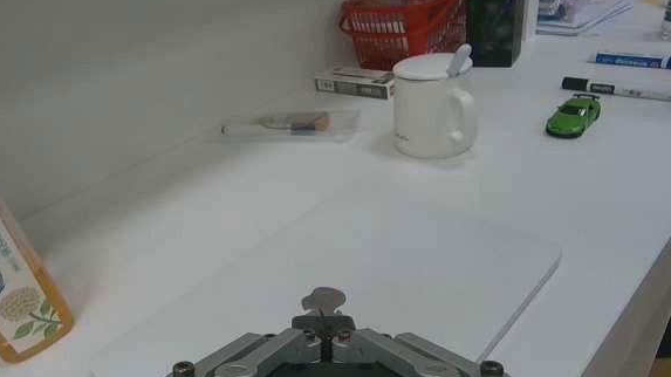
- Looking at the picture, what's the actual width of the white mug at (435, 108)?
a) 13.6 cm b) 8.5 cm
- b
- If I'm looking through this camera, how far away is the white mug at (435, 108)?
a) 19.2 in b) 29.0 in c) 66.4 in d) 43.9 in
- a
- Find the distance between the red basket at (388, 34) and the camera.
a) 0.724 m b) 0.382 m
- a
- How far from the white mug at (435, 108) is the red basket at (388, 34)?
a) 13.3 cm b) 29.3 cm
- b
